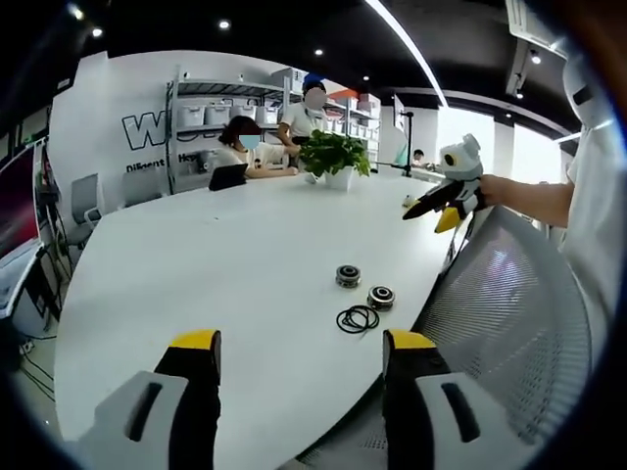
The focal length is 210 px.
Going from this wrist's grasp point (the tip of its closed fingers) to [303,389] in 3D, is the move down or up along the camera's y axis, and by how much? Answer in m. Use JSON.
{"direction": "down", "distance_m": 0.099}

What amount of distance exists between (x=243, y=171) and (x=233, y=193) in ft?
0.767

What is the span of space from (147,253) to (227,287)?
0.910 ft

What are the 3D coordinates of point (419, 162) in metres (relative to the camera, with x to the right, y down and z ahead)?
(2.797, -1.916, 4.457)

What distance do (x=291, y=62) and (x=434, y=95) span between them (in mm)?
3928

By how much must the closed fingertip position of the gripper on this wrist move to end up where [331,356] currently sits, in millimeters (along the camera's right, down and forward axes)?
(22, 81, 96)

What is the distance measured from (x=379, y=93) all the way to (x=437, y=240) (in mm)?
5838

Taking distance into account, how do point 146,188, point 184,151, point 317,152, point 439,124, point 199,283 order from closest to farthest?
point 199,283, point 317,152, point 146,188, point 184,151, point 439,124

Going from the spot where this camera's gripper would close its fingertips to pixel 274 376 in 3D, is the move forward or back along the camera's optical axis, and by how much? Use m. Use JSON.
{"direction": "forward", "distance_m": 0.069}

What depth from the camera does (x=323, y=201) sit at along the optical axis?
0.809 meters

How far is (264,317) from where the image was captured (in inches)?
10.45

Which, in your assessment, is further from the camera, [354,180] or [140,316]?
[354,180]

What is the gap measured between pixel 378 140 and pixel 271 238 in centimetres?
519.2

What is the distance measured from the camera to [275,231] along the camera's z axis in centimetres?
52.6

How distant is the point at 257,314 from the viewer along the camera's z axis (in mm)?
269

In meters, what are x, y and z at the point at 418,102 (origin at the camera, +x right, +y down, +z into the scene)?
(3.068, -3.795, 4.275)

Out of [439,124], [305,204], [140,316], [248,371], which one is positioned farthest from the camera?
[439,124]

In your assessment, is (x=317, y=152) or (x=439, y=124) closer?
(x=317, y=152)

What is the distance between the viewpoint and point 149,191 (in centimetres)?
186.8

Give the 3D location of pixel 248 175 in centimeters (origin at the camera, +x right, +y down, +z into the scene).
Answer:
(-40.3, -40.8, 128.1)

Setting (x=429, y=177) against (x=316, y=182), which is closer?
(x=316, y=182)

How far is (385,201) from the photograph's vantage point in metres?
0.863

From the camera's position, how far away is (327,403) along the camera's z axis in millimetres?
156

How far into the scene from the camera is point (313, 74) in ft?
10.445

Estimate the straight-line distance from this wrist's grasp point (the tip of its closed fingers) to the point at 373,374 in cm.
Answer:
13.7

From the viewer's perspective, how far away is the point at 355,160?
3.047ft

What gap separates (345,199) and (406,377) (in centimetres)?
83.1
